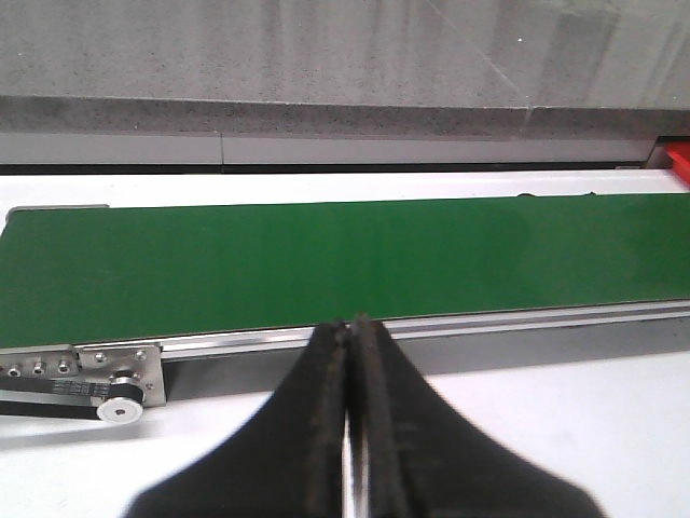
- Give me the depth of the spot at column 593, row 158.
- Estimated at 0.736 m.
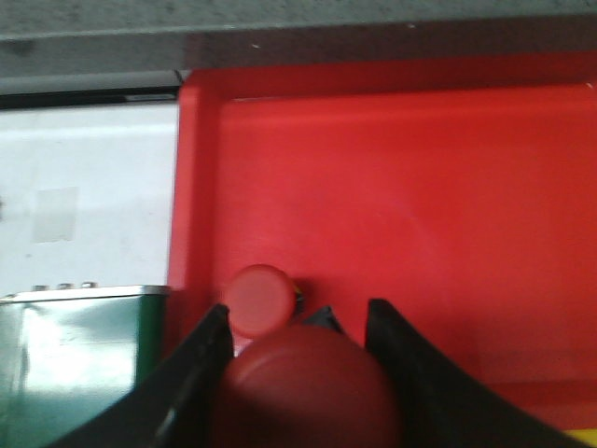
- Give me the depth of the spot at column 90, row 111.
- Estimated at 0.363 m.
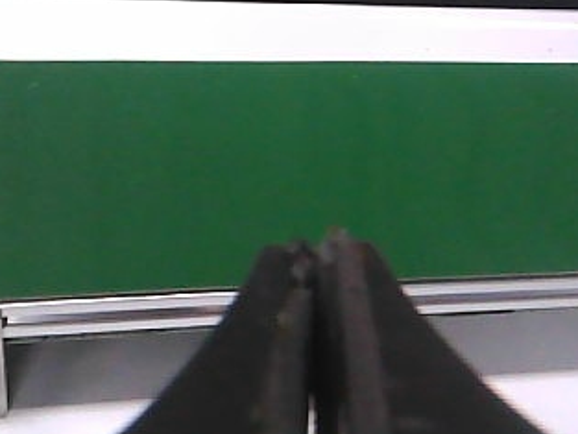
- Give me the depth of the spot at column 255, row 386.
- Estimated at 0.084 m.
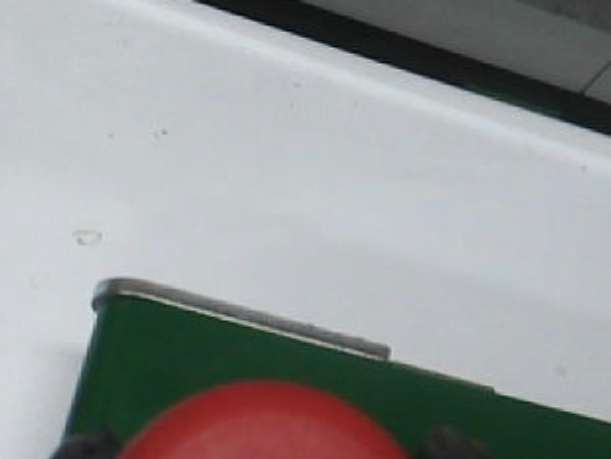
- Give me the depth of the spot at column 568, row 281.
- Estimated at 0.385 m.
